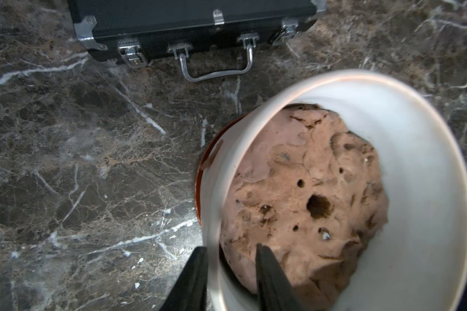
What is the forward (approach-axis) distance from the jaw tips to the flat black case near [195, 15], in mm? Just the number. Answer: 192
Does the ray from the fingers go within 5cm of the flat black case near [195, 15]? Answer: nope
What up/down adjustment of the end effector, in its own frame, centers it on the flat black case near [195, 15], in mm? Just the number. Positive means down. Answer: -120
